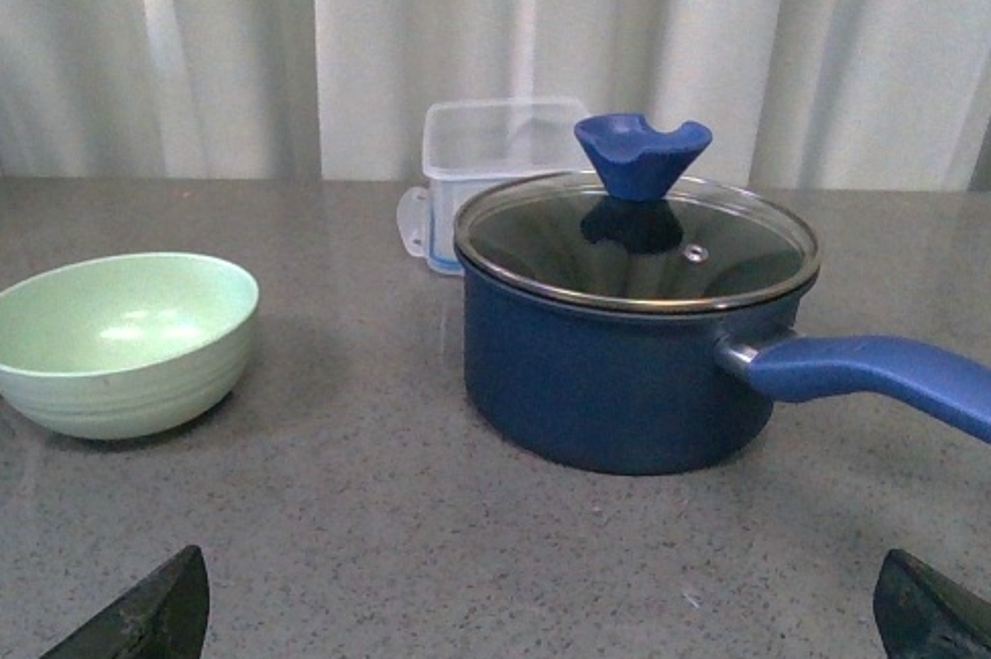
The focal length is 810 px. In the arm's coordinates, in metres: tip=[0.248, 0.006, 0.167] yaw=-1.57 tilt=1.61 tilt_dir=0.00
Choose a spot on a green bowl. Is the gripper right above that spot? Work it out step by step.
Green bowl: at (114, 346)
Where the gripper would land: below the image
Gap right in the image ≈ -0.196 m
Gap up in the image ≈ 0.313 m
Image right, in the arm's axes = (cos(yaw), sin(yaw)) = (cos(-1.57), sin(-1.57)) = (0.001, -1.000)
Image up, in the arm's axes = (-sin(yaw), cos(yaw)) = (1.000, 0.001)
Move = gap right × image right + gap up × image up = -0.196 × (0.001, -1.000) + 0.313 × (1.000, 0.001) = (0.313, 0.196) m
Goal = tip + move = (0.248, 0.006) + (0.313, 0.196) = (0.561, 0.202) m
Distance to move = √(0.313² + 0.196²) = 0.369 m
Lined up (within 0.02 m)? 0.369 ≥ 0.02, so no
